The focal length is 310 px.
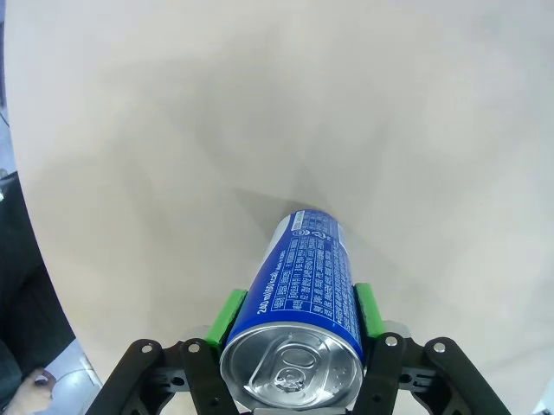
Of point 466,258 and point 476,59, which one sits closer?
point 476,59

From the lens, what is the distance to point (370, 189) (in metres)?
0.21

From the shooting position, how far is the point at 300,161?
20.8cm

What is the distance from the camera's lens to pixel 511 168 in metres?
0.19

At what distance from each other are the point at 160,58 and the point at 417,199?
0.21 metres

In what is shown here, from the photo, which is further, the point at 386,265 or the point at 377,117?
the point at 386,265

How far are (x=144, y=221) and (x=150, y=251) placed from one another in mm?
26

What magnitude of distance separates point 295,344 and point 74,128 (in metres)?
0.24

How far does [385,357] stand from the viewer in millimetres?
89

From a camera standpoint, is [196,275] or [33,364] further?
[33,364]

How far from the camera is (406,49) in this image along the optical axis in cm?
17.7

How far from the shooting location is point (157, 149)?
0.705 ft

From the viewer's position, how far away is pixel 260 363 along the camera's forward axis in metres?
0.10

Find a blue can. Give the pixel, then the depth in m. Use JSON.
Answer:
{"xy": [299, 298], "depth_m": 0.105}

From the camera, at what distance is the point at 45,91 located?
20.8 cm

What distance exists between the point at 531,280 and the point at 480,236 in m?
0.09

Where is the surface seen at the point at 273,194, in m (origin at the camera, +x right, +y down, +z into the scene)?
(-0.002, -0.012, 0.217)

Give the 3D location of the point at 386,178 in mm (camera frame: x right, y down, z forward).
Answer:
(75, -24, 205)
